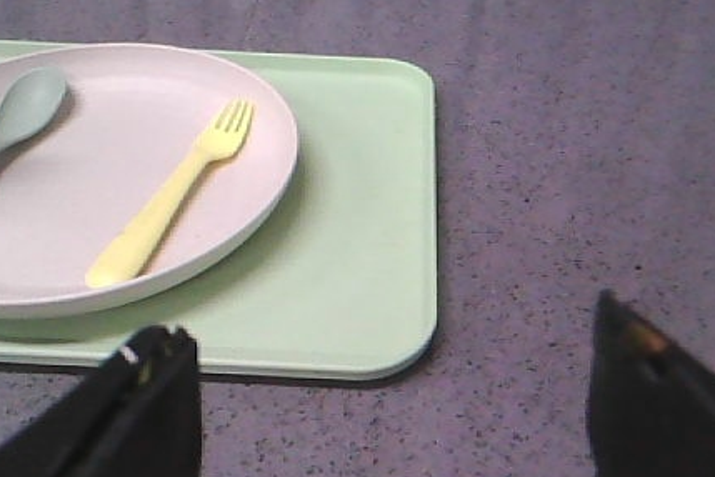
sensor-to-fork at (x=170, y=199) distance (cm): 42.1
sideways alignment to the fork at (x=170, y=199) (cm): left: 10.9
